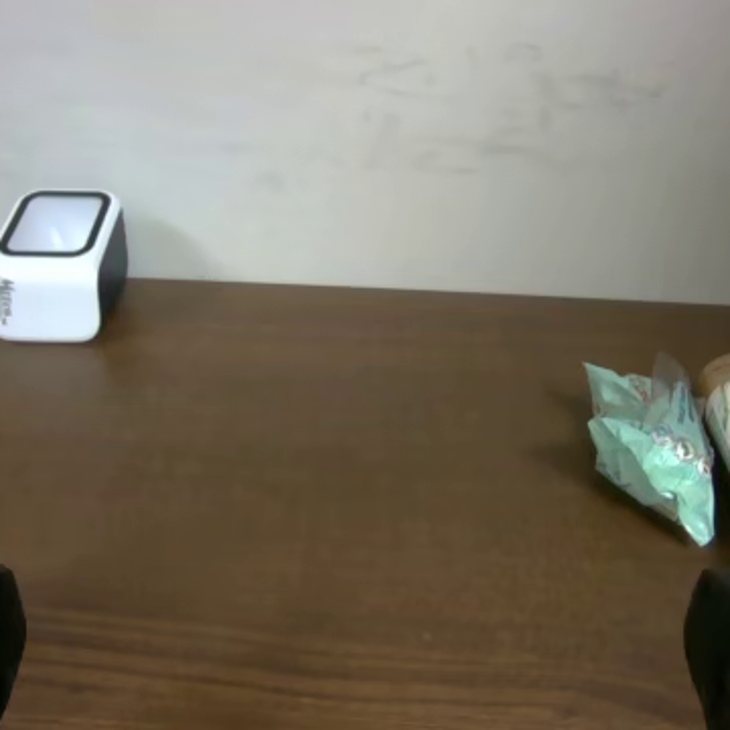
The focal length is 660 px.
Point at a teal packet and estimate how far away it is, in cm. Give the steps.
Location: (645, 424)
Edges: (597, 460), (707, 445)
Size in the image = √((707 - 597)² + (460 - 445)²) = 111 px
Actual size ≈ 5.8 cm
Distance from the camera = focal length · actual size / size in the image = 660 · 5.8 / 111 = 34.5 cm
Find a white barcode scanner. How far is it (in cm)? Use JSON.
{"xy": [55, 260], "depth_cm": 49.7}
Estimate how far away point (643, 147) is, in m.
0.558
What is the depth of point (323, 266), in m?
0.624
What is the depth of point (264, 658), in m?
0.280
